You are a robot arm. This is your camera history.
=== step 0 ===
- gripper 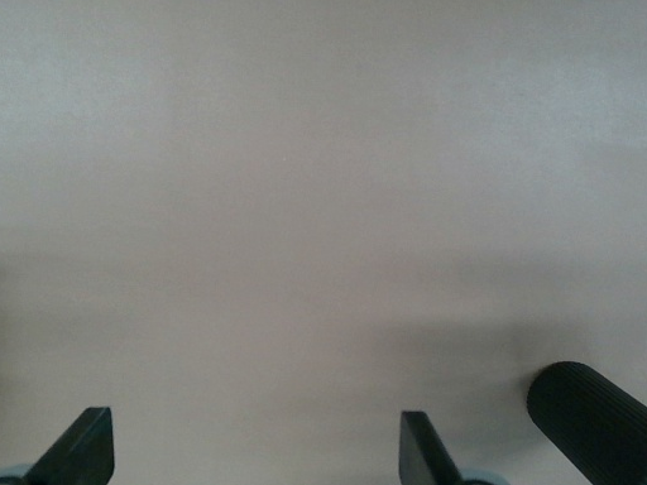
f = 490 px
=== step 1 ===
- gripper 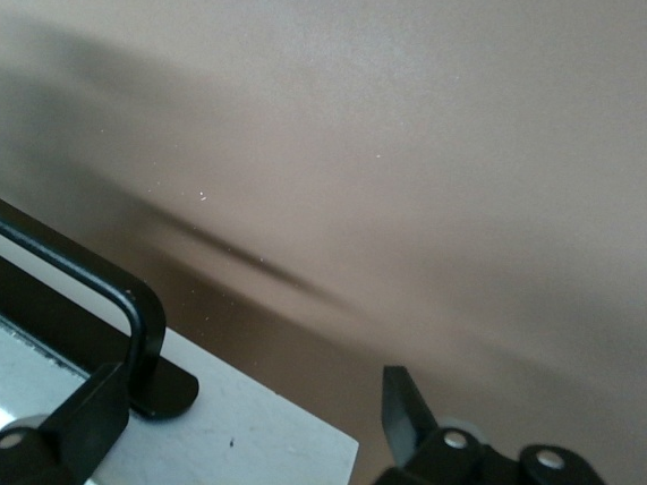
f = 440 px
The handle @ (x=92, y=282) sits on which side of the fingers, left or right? left
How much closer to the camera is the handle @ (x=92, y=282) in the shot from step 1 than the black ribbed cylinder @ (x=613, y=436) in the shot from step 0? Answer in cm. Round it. 32 cm
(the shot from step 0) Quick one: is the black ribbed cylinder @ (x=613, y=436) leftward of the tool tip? no
